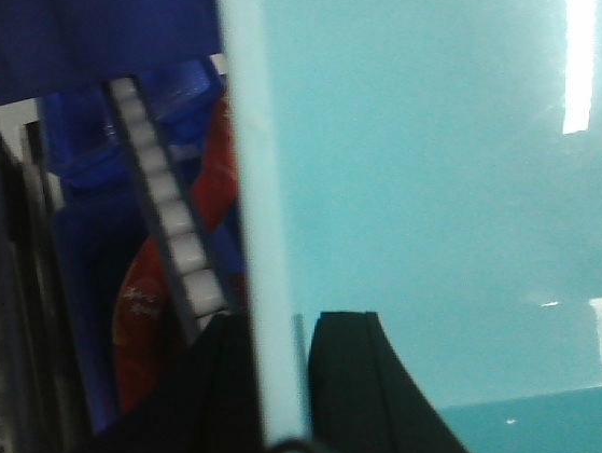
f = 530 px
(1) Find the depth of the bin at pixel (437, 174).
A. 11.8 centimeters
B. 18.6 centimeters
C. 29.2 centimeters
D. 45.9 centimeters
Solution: B
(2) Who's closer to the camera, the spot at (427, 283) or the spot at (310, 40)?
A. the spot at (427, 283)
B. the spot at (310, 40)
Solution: B
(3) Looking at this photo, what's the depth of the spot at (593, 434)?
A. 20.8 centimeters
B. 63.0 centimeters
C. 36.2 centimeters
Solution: A
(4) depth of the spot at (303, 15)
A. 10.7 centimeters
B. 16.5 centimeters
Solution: B
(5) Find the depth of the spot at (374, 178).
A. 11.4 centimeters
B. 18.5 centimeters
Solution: B
